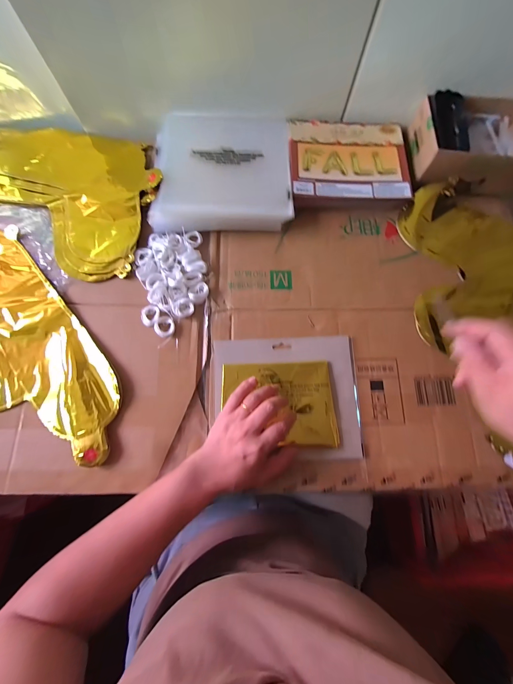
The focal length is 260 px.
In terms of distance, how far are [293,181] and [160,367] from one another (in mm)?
358

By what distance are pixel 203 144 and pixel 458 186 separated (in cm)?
43.7

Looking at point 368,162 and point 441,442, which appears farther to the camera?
point 368,162

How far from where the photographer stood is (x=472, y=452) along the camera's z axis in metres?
0.36

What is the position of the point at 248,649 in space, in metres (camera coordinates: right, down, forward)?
(-0.006, 0.212, 0.180)

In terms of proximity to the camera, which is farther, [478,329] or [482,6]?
[482,6]

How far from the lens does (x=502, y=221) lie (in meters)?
0.45

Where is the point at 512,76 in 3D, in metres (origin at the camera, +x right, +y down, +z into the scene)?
(0.495, -0.513, 0.507)

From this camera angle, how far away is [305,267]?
415mm

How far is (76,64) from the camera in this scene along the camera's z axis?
406 mm

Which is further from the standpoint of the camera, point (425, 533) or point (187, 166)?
point (425, 533)

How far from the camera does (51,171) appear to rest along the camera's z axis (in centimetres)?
45.3

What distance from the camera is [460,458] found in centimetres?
35.9

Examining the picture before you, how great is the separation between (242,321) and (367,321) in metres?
0.19

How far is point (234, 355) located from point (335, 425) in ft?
0.55

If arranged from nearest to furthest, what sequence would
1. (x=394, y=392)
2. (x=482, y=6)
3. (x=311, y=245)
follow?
(x=394, y=392), (x=311, y=245), (x=482, y=6)

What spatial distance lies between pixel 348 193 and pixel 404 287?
6.93 inches

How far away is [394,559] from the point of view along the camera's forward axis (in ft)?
2.11

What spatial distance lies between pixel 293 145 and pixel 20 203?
47.4 centimetres

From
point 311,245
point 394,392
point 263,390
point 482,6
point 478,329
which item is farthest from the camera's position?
point 482,6

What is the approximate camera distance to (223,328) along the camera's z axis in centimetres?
38.5

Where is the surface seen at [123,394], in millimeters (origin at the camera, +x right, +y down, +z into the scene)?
(-181, 72, 357)

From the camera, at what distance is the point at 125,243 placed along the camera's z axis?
1.338ft
